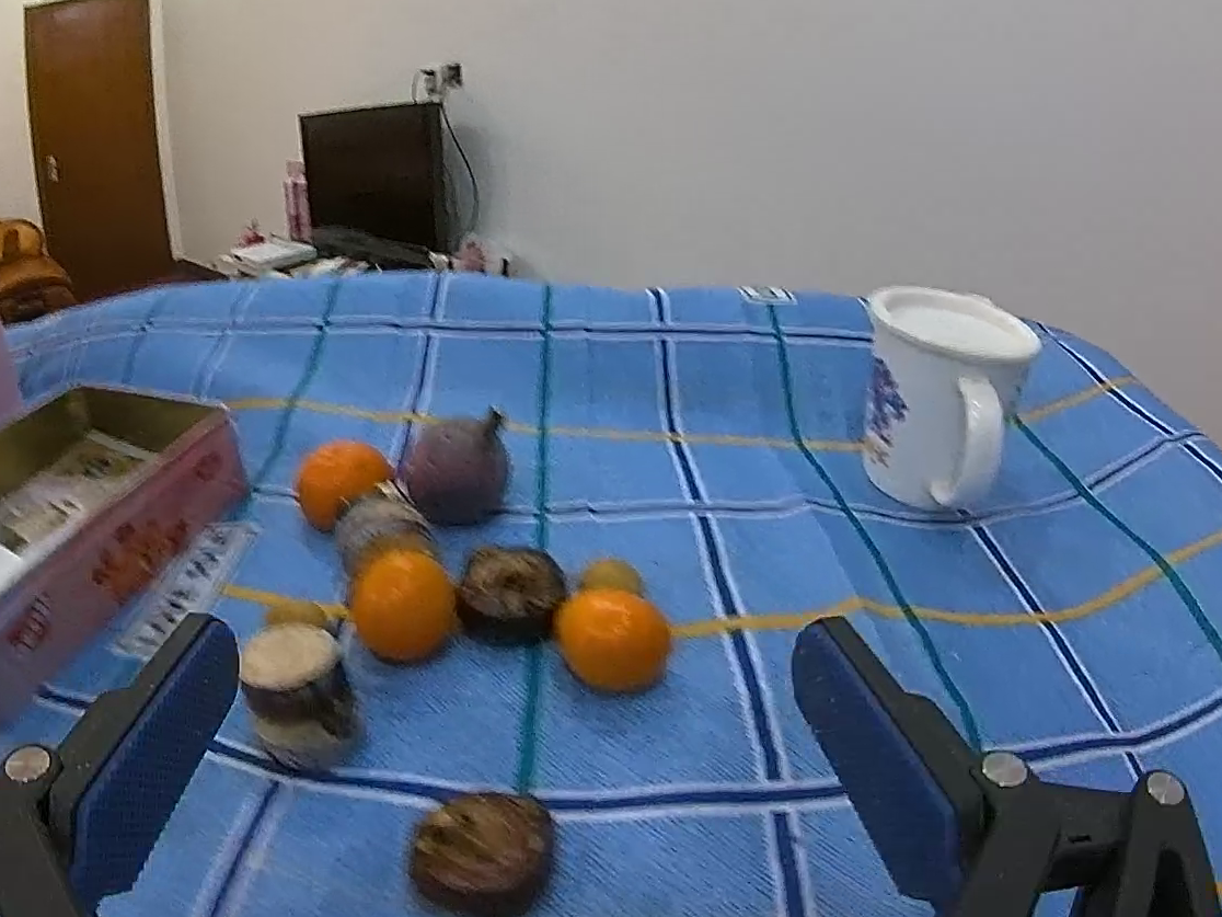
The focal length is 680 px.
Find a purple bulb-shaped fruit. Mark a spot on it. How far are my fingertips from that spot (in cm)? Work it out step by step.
Where the fingertips would meet: pixel (517, 612), depth ≈ 12.9 cm
Purple bulb-shaped fruit: pixel (459, 466), depth ≈ 29.8 cm
Ahead = object depth - fingertip depth = 29.8 - 12.9 = 16.9 cm
Right of the fingertips ≈ -2.4 cm
Down from the fingertips ≈ -1.9 cm
Straight-line distance = √(ahead² + right² + down²) = √(16.9² + (-2.4)² + (-1.9)²) = 17.2 cm
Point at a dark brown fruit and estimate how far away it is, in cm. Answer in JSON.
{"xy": [483, 851], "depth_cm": 14.7}
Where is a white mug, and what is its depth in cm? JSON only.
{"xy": [952, 362], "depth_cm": 26.6}
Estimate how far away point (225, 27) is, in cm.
272.2
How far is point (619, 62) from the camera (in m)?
1.38
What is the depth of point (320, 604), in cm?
26.3
